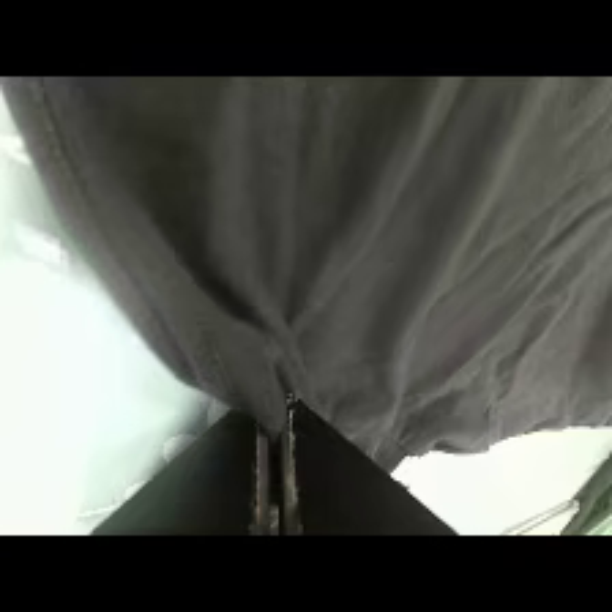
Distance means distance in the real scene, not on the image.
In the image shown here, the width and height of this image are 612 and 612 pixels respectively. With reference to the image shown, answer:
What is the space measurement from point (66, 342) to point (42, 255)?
0.03 metres

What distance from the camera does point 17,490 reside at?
0.19m

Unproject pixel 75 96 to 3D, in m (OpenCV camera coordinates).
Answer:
(-0.044, -0.046, 0.138)

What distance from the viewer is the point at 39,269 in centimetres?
15.3

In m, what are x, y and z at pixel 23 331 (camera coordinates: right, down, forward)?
(-0.064, 0.004, 0.160)

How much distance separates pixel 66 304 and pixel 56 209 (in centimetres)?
2.7

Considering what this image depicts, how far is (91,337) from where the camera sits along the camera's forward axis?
0.17 m

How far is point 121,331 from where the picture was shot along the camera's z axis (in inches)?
7.06

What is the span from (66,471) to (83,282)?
0.225 ft

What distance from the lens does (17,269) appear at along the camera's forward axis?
5.89 inches

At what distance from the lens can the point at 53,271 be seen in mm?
156

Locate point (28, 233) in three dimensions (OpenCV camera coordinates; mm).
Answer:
(-57, -19, 146)

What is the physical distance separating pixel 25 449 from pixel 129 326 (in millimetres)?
46

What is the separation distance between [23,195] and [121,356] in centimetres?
5.9

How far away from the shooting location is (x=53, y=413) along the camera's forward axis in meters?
0.18

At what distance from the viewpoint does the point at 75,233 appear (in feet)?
0.50

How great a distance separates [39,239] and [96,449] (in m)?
0.08

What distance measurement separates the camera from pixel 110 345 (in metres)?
0.18
